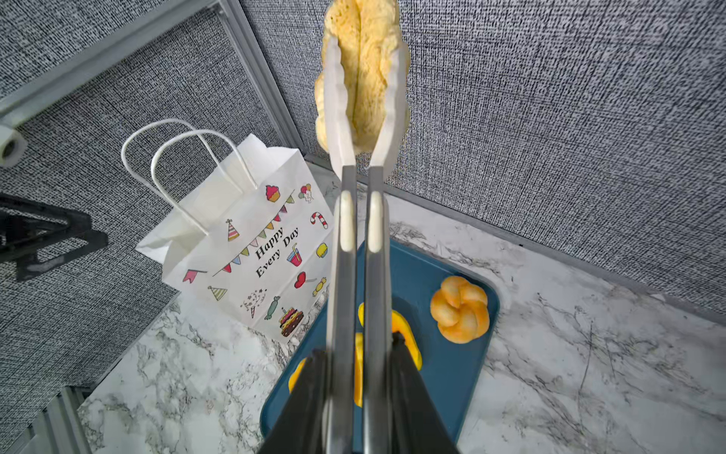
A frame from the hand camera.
[request] Between the spot at pixel (493,109) and the spot at pixel (511,58), what's the distance? (Unit: centimetres) Leave out the unit.
[reply] 6.8
[request] Quick check: how far is the spot at pixel (258,303) from the spot at pixel (114,119)? (Unit: centimetres) Leave out the unit.
[reply] 40.9
[request] I want to know how far the spot at pixel (114,119) is from the camera. (Unit: centimetres) Leave out the unit.
[reply] 45.3
